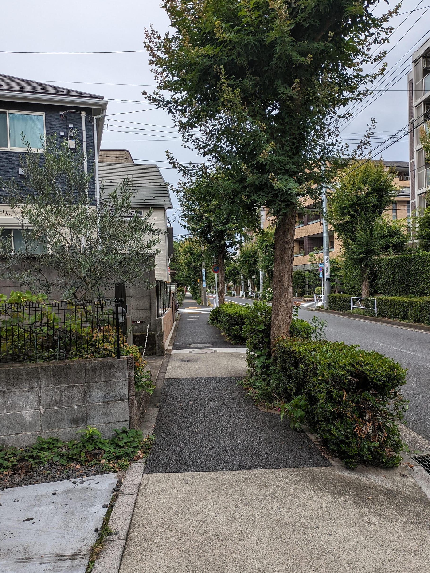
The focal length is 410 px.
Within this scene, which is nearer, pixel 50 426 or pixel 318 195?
pixel 50 426

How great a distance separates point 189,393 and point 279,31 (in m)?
5.35

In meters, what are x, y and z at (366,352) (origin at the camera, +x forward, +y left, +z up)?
(4.57, -1.67, -0.72)

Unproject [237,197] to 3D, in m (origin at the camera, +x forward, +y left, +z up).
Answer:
(6.19, -0.34, 1.34)

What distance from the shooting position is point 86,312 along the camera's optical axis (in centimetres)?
526

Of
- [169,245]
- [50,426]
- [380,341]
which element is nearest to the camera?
[50,426]

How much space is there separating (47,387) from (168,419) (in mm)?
1794

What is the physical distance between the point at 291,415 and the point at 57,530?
291cm

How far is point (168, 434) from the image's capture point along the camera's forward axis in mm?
4939

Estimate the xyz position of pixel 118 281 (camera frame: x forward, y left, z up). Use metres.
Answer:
(6.36, 1.48, 0.07)

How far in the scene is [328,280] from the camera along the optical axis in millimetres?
26882

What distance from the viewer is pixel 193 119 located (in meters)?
6.59

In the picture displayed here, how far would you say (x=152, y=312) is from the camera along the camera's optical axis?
10448 mm

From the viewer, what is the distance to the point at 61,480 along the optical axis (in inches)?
151

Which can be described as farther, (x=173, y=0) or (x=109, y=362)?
(x=173, y=0)

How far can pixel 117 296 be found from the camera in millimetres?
8549

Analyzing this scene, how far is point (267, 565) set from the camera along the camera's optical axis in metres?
2.58

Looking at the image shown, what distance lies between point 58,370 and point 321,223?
28942 mm

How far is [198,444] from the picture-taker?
4608 mm

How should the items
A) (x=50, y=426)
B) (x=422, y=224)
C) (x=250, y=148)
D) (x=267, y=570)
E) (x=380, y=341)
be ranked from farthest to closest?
(x=422, y=224) > (x=380, y=341) > (x=250, y=148) > (x=50, y=426) > (x=267, y=570)

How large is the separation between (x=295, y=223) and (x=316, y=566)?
4.72m

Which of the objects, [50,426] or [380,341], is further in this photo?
[380,341]

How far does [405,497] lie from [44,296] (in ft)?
14.6
